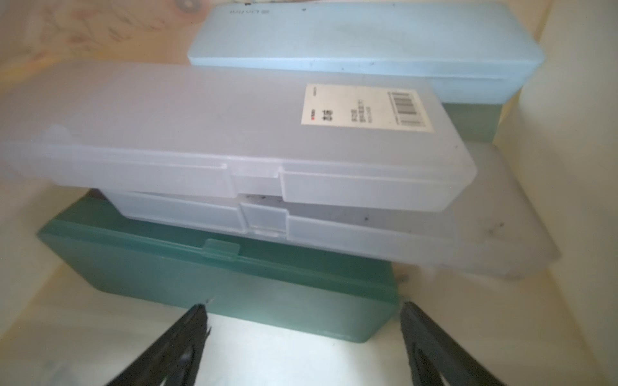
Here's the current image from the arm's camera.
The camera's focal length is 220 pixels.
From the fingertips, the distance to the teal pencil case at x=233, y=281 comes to 4.9 cm.
